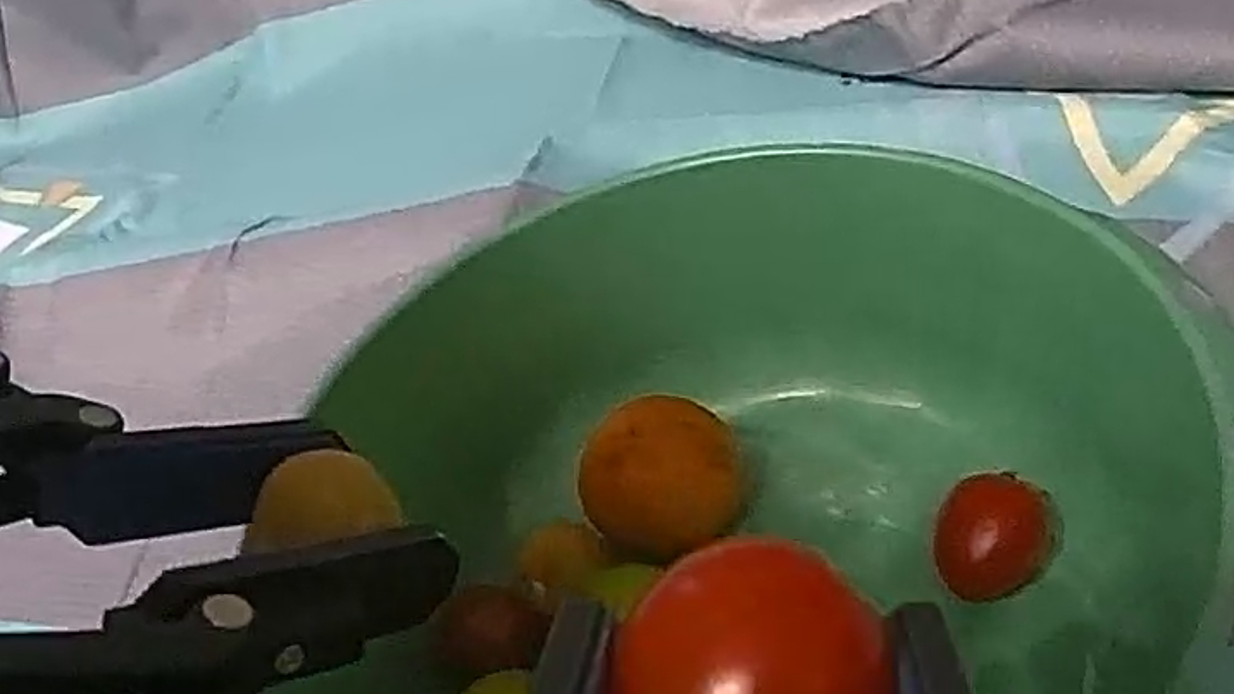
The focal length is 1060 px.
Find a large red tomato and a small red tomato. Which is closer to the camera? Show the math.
Large red tomato: pixel (750, 677), depth ≈ 10.0 cm
Small red tomato: pixel (993, 532), depth ≈ 24.1 cm
Depths: 10.0 < 24.1
Closer: large red tomato
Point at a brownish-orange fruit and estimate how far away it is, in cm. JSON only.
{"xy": [321, 496], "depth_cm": 16.0}
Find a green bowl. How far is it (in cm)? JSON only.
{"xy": [857, 243], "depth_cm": 27.0}
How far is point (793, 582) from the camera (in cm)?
10.6
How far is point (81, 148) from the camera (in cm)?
55.9
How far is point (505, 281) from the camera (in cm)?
26.9
